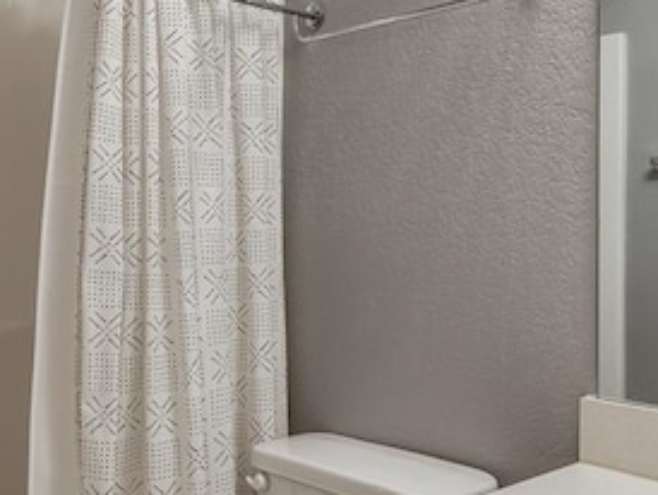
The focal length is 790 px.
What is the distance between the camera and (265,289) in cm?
164

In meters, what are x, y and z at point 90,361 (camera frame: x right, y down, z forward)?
(-0.41, 0.20, 1.41)

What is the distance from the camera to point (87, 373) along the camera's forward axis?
4.63 feet

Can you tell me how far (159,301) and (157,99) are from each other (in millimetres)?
372

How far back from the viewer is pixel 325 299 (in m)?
1.66

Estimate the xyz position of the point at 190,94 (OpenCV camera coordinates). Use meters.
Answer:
(-0.26, -0.29, 1.52)

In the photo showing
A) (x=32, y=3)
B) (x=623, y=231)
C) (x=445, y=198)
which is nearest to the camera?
(x=623, y=231)

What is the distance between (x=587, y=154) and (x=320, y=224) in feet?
2.13

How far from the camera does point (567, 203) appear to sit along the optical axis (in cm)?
121

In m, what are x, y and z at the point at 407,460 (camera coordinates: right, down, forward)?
(0.14, 0.38, 1.40)

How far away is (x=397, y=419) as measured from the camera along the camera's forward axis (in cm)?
149

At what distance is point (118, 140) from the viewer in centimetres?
145

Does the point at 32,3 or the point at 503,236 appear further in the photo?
the point at 32,3

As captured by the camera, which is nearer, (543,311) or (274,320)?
(543,311)

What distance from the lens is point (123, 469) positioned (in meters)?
1.46

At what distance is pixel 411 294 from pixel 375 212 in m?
0.19

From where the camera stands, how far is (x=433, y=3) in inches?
56.3

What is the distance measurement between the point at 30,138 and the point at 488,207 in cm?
129

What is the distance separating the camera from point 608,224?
3.80 feet

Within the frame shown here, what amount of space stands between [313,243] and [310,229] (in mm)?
32

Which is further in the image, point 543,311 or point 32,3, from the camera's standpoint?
point 32,3

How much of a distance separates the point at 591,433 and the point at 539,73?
0.57m

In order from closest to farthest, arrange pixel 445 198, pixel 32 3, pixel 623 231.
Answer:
pixel 623 231
pixel 445 198
pixel 32 3
